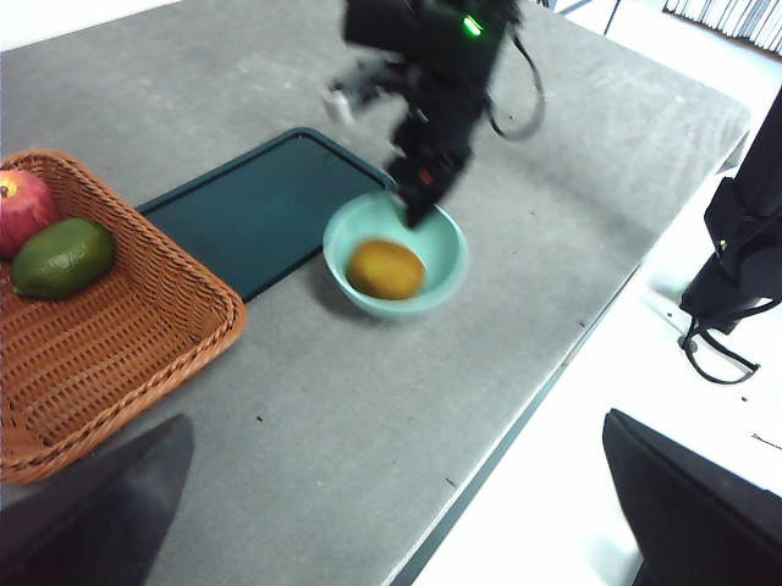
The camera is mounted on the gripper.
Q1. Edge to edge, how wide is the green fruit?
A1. 54 millimeters

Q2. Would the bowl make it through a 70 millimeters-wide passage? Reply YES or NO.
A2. NO

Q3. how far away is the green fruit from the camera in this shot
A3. 449 millimeters

